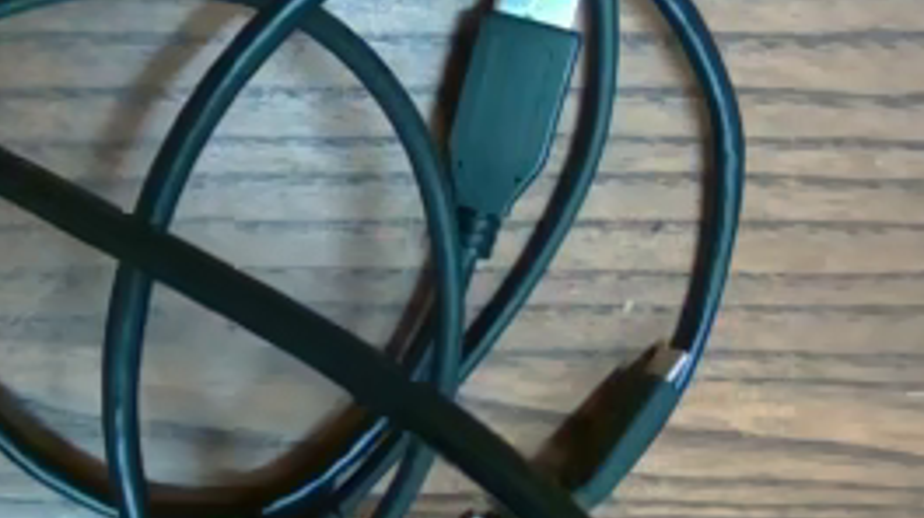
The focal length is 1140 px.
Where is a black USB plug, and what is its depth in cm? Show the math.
Location: (530, 29)
Edge pixels: (462, 81), (560, 109)
Apparent size = √((560 − 462)² + (109 − 81)²) = 102 px
Actual size ≈ 1.5 cm
Depth = focal length × actual size ÷ apparent size = 1140 × 1.5 ÷ 102 = 16.8 cm
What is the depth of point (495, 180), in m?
0.172
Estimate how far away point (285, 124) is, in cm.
17.2
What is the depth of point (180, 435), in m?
0.185
